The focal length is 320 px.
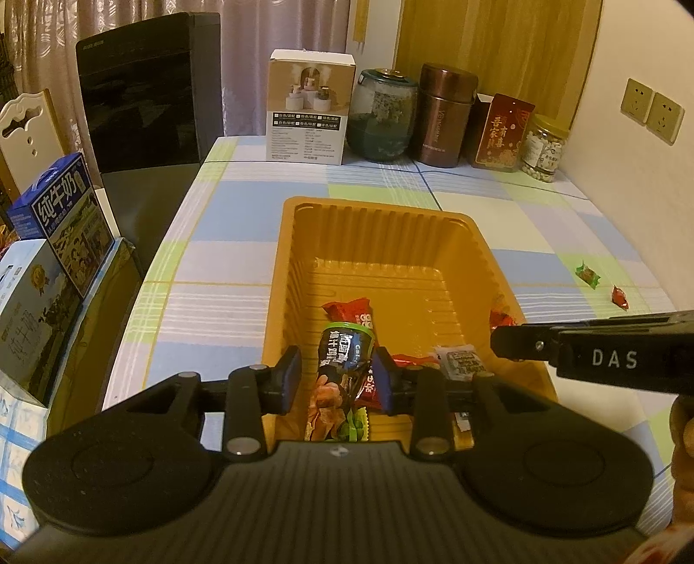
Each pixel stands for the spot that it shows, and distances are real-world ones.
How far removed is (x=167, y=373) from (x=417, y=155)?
1.836 ft

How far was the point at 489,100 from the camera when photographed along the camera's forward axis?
50.6 centimetres

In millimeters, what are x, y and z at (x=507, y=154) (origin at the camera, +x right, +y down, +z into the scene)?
(359, -253, 584)

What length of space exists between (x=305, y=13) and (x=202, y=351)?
54.07 inches

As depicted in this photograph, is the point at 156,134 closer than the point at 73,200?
No

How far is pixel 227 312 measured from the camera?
298 mm

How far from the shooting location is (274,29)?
1069 millimetres

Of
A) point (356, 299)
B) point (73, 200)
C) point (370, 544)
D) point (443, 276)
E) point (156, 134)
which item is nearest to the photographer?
point (370, 544)

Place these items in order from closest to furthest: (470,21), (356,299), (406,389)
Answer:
(406,389) < (356,299) < (470,21)

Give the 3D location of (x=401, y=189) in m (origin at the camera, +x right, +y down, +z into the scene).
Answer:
(0.102, -0.137, 0.507)

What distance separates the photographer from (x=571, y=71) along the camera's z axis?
511mm

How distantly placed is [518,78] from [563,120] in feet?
0.64

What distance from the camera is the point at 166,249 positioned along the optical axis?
350 millimetres

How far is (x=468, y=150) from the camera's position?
1.986ft

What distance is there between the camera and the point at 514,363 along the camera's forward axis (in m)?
0.23

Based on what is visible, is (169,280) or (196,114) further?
(196,114)

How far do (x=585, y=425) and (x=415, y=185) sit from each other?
51.1 centimetres

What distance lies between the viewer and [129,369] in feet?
0.78

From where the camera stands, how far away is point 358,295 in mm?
332

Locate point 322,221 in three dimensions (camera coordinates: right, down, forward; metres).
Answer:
(-0.017, -0.055, 0.338)

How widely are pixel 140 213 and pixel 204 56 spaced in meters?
0.46

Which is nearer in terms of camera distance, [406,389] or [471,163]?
[406,389]

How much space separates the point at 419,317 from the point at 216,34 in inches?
33.86
